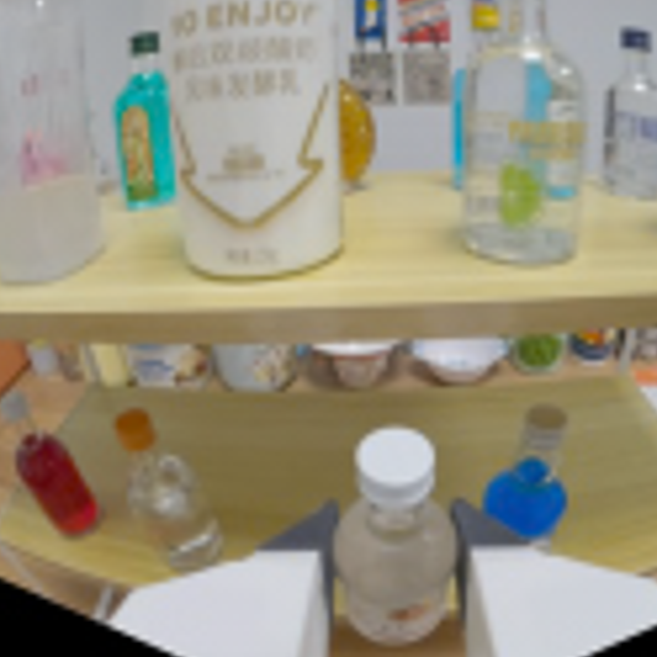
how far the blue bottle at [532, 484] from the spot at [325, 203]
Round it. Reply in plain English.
~15 centimetres

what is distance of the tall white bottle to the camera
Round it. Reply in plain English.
Roughly 10 centimetres.

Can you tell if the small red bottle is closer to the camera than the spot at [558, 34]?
Yes

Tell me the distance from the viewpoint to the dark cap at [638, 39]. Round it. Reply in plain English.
The dark cap at [638, 39] sits about 17 centimetres away.

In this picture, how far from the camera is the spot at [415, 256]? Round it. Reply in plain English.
That's 14 centimetres.

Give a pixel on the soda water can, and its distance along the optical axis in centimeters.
I can't see the soda water can here.

